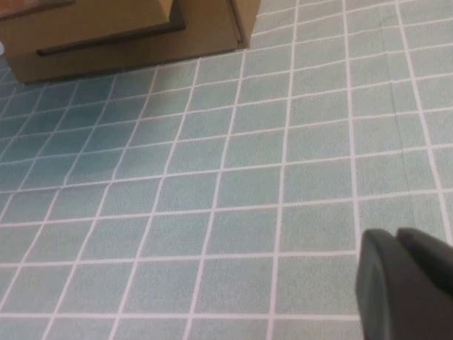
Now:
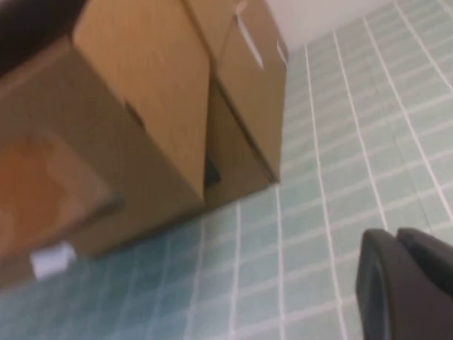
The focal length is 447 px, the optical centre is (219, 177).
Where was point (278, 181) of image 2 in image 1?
[247, 47]
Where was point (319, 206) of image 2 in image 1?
[286, 77]
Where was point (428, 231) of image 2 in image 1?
[390, 116]
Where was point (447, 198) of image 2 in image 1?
[417, 90]
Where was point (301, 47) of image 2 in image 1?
out of view
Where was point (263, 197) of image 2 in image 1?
[227, 58]
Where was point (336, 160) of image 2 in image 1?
[314, 37]
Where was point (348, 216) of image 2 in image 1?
[313, 90]
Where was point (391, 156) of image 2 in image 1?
[372, 43]
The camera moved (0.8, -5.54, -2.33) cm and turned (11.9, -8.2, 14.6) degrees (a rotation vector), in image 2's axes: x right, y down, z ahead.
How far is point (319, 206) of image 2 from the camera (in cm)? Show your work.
Match in image 1: (286, 77)
Lens distortion: small
Without the rotation = (286, 77) rotated by (-11.9, 8.2, -14.6) degrees = (334, 147)
Parallax in y = 147 - 206 = -59 px
Pixels from centre = 147 - 177 = -30 px
Depth = (focal length · move down - pixels from centre · move ahead) / parallax = (447 · (-5.54) - (-30) · (-2.33)) / (-59) = (-2476.38 - 69.9) / (-59) = -2546.28 / (-59) = 43.2 cm
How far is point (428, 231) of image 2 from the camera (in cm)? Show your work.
Match in image 1: (390, 116)
Lens distortion: small
Without the rotation = (390, 116) rotated by (-11.9, 8.2, -14.6) degrees = (453, 156)
Parallax in y = 156 - 231 = -75 px
Pixels from centre = 156 - 177 = -21 px
Depth = (focal length · move down - pixels from centre · move ahead) / parallax = (447 · (-5.54) - (-21) · (-2.33)) / (-75) = (-2476.38 - 48.93) / (-75) = -2525.31 / (-75) = 33.7 cm
